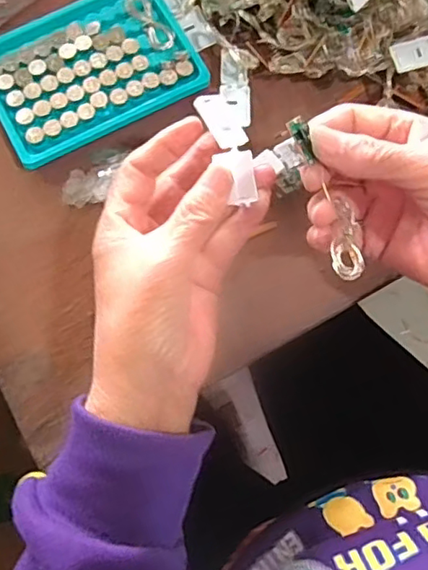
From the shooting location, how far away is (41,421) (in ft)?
1.086

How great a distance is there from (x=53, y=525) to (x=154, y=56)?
0.282 meters

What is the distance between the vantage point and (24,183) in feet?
1.191

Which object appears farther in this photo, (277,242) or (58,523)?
(277,242)

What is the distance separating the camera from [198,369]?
11.10 inches

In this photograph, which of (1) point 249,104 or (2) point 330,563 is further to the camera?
(1) point 249,104

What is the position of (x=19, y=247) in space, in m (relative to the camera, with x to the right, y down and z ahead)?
(-0.119, -0.023, 0.352)

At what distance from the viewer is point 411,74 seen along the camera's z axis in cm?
36.7

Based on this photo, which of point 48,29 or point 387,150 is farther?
point 48,29

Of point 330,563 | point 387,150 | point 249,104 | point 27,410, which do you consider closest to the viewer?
point 387,150

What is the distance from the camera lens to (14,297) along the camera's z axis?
343 millimetres

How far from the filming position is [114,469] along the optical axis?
253 mm

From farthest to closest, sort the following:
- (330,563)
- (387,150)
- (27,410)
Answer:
(27,410)
(330,563)
(387,150)

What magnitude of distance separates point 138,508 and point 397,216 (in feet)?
0.627

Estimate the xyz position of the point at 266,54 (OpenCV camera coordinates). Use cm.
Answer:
(3.5, -15.3, 37.6)

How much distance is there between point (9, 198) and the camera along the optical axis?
0.360 meters

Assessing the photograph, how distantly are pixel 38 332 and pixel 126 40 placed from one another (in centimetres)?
19.7

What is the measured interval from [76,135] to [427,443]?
1.445ft

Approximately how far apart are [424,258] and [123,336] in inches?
5.81

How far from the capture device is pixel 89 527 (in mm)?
257

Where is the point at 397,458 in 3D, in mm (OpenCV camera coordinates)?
(183, 173, 572)

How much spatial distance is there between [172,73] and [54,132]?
85mm

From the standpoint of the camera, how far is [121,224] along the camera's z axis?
28.3cm
